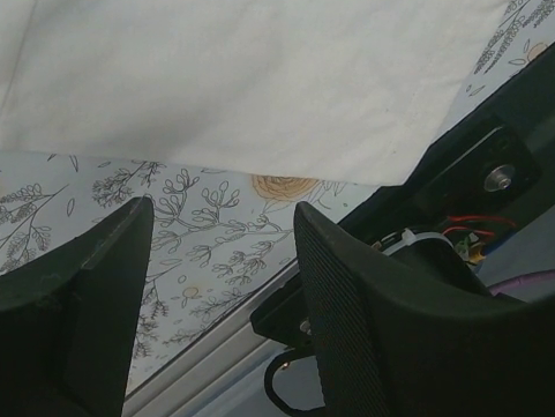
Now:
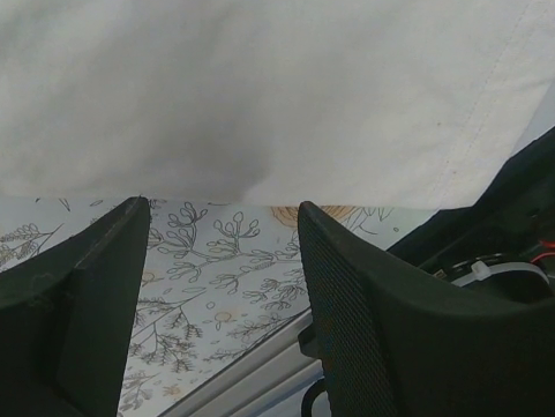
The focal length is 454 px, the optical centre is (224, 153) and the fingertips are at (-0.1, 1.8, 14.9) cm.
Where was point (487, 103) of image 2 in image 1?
[421, 95]
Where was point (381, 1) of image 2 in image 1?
[359, 6]
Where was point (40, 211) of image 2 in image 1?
[49, 171]
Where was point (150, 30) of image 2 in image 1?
[192, 5]
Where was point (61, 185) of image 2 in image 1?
[83, 140]
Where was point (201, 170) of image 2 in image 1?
[203, 137]
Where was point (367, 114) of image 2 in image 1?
[338, 97]
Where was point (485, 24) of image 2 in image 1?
[424, 33]
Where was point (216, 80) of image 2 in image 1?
[233, 54]
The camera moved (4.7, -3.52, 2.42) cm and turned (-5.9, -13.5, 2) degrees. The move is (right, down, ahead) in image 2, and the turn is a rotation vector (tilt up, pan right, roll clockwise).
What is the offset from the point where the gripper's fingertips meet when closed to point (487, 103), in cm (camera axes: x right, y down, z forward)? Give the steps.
Same point in image 1: (421, 95)
Lens distortion: small
Without the rotation = (421, 95) rotated by (5.9, 13.5, -2) degrees = (568, 24)
Parallax in x = 568 - 487 = 81 px
Pixels from centre = 568 - 224 = 344 px
Depth = (focal length * move right - pixels from centre * move ahead) / parallax = (454 * 4.7 - 344 * 2.42) / 81 = (2133.8 - 832.48) / 81 = 1301.32 / 81 = 16.1 cm
Right of the camera = (x - centre x) * depth / focal length = (487 - 224) * 16.1 / 454 = 9.3 cm
Down from the camera = (y - centre y) * depth / focal length = (103 - 153) * 16.1 / 454 = -1.8 cm
From the fingertips = (right, down, depth) - fingertips = (9.3, -1.8, 16.1) - (-0.1, 1.8, 14.9) = (9.4, -3.6, 1.2) cm
Is that point where the fingertips would close? no
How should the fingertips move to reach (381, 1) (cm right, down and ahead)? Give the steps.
Same point in image 1: (359, 6)
Lens distortion: small
Without the rotation = (359, 6) rotated by (5.9, 13.5, -2) degrees = (489, -75)
Parallax in x = 489 - 381 = 108 px
Pixels from centre = 489 - 224 = 265 px
Depth = (focal length * move right - pixels from centre * move ahead) / parallax = (454 * 4.7 - 265 * 2.42) / 108 = (2133.8 - 641.3) / 108 = 1492.5 / 108 = 13.8 cm
Right of the camera = (x - centre x) * depth / focal length = (381 - 224) * 13.8 / 454 = 4.8 cm
Down from the camera = (y - centre y) * depth / focal length = (1 - 153) * 13.8 / 454 = -4.6 cm
From the fingertips = (right, down, depth) - fingertips = (4.8, -4.6, 13.8) - (-0.1, 1.8, 14.9) = (4.9, -6.4, -1.1) cm
Is that point where the fingertips would close? no
